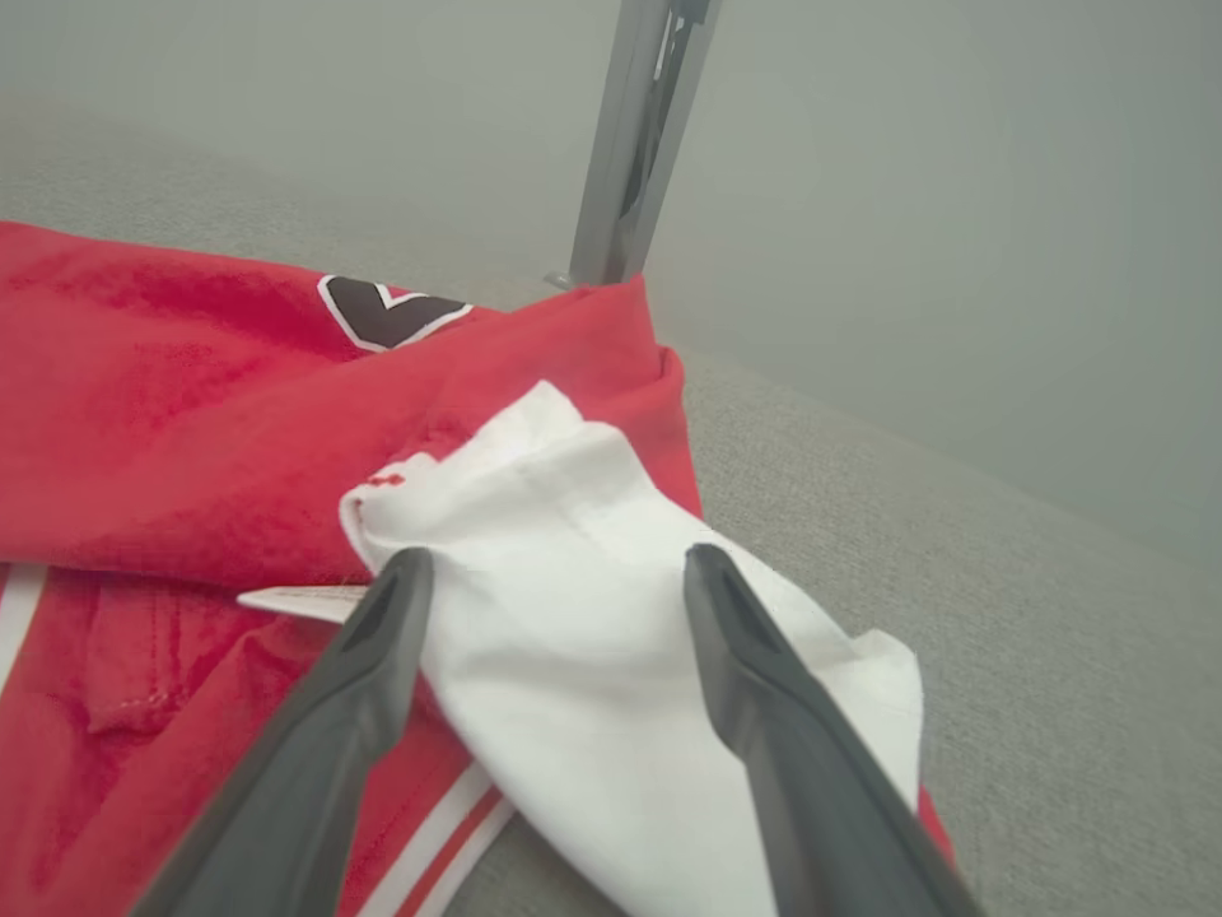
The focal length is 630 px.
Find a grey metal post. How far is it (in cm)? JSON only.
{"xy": [614, 240], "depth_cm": 60.9}
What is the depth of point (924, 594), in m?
0.216
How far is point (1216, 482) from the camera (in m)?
0.469
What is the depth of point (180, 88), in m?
0.727
